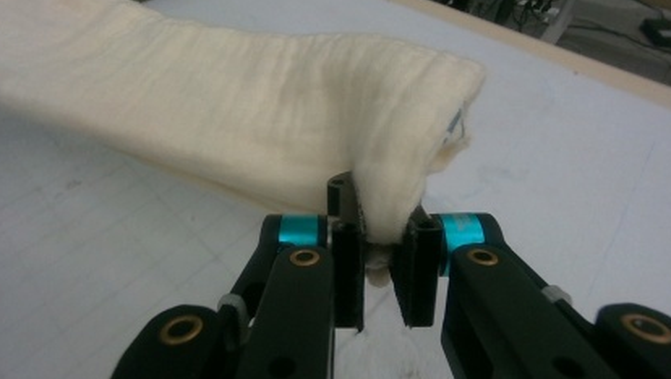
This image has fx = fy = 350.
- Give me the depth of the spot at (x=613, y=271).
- 7.2 inches
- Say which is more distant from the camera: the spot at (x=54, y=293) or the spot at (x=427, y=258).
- The spot at (x=54, y=293)
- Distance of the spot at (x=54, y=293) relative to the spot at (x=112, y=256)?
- 1.1 inches
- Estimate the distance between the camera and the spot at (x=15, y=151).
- 9.1 inches
